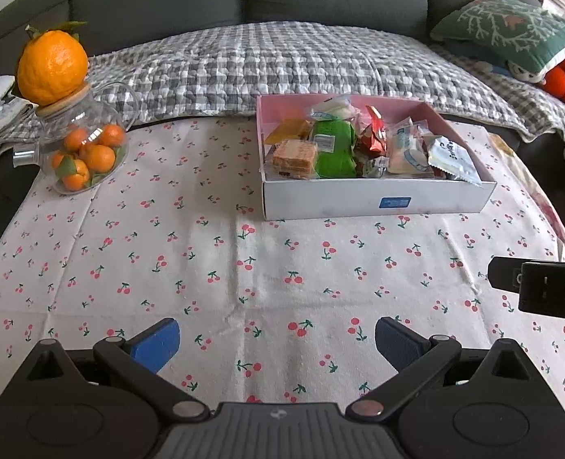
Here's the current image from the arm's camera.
> Tell me how far into the scene the point at (269, 281) sits, measured from the camera.
It's about 9.4 inches away.
> What is the depth value of the point at (281, 183)?
Its depth is about 9.9 inches.
> Between the point at (88, 410) and the point at (212, 61), which is nearer the lens?
The point at (88, 410) is closer to the camera.
